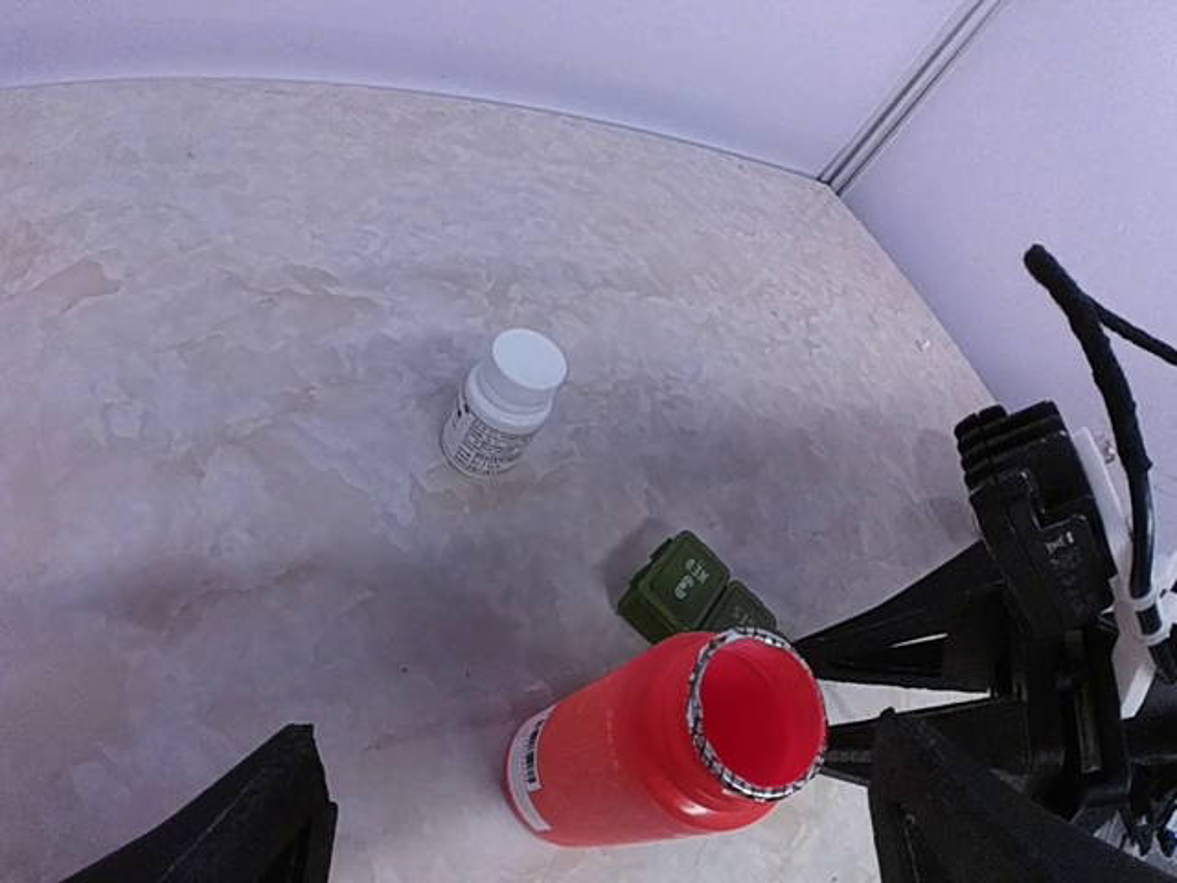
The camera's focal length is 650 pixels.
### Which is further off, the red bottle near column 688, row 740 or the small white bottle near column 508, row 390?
It would be the small white bottle.

